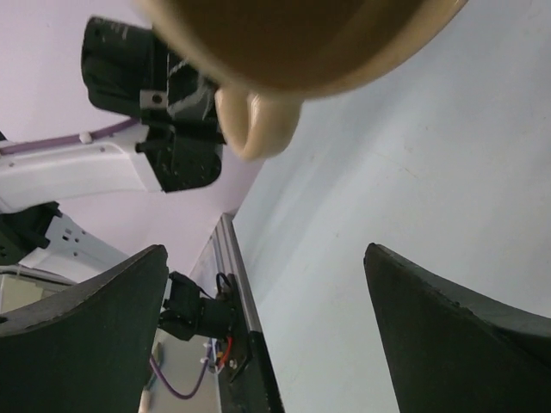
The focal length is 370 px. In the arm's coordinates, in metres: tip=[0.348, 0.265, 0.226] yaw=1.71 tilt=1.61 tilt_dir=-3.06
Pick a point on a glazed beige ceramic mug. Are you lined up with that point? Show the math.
Glazed beige ceramic mug: at (326, 42)
Going straight down, the gripper lands at: (549, 357)
Gap right in the image ≈ 0.076 m (measured in the arm's xy plane; from this camera angle, the point appears left of the landing spot)
Gap up in the image ≈ 0.010 m
Image right, in the arm's axes = (cos(yaw), sin(yaw)) = (cos(1.71), sin(1.71)) = (-0.139, 0.990)
Image up, in the arm's axes = (-sin(yaw), cos(yaw)) = (-0.990, -0.139)
Move = gap right × image right + gap up × image up = 0.076 × (-0.139, 0.990) + 0.010 × (-0.990, -0.139) = (-0.020, 0.074) m
Goal = tip + move = (0.348, 0.265) + (-0.020, 0.074) = (0.328, 0.339) m
Length of the move = √((-0.020)² + 0.074²) = 0.077 m
Lined up (within 0.02 m)? 0.077 ≥ 0.02, so no
